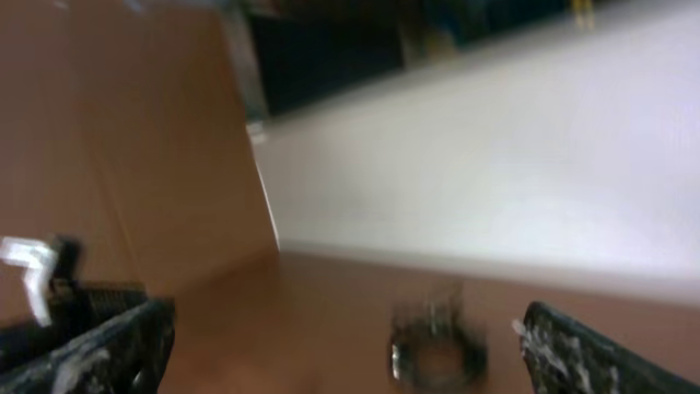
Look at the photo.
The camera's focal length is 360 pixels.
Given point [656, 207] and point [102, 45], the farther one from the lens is point [102, 45].
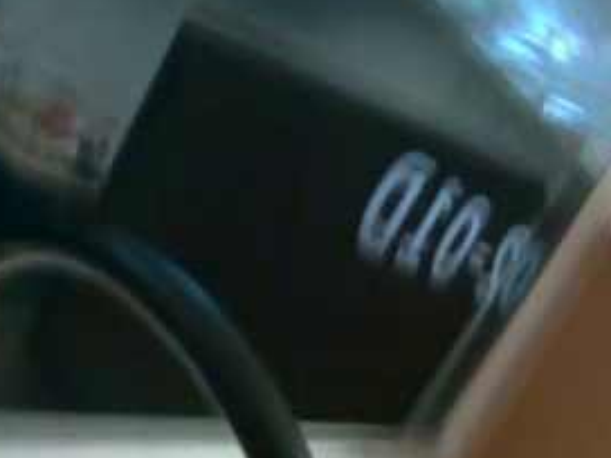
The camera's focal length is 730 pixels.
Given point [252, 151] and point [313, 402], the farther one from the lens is point [313, 402].
